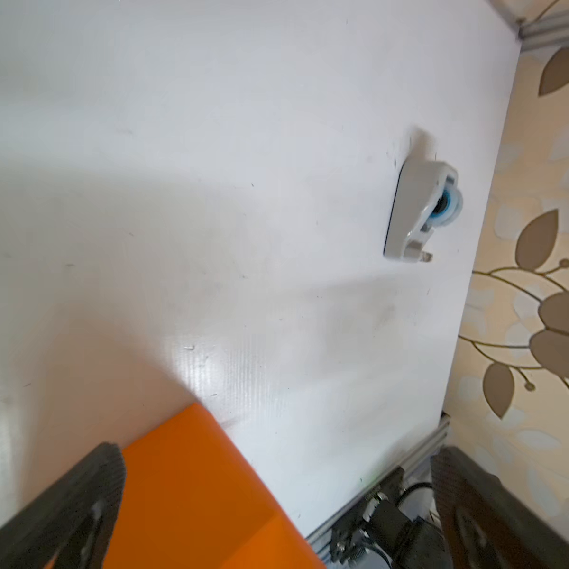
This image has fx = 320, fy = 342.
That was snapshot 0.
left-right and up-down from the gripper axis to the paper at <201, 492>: 4.8cm left, 10.8cm down
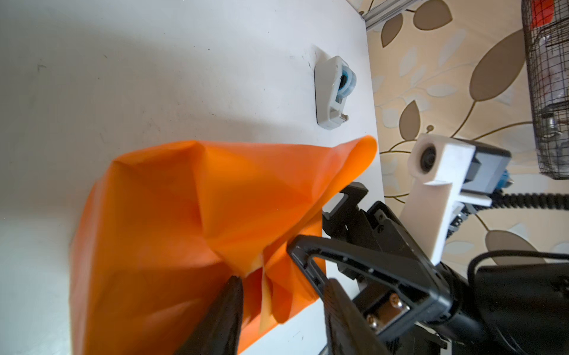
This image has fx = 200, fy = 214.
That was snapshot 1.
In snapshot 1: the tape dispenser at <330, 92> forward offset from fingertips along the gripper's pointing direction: 32.9cm
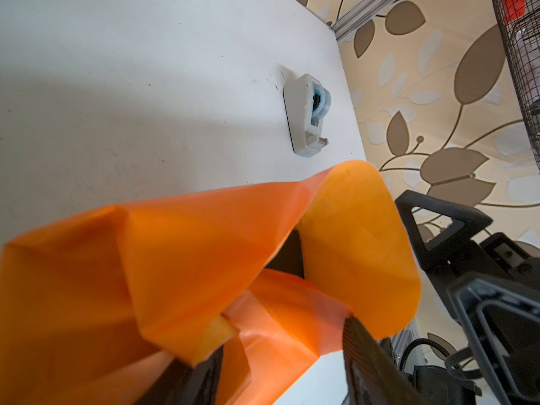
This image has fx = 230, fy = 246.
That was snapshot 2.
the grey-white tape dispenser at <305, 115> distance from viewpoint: 36.2cm
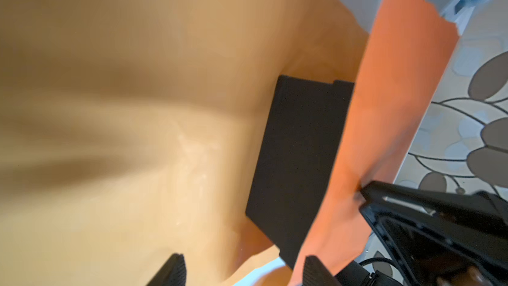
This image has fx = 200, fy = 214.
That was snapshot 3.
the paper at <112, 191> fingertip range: 8.3cm
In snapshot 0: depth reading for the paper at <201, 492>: 19.6cm
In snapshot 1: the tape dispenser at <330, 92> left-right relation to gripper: right
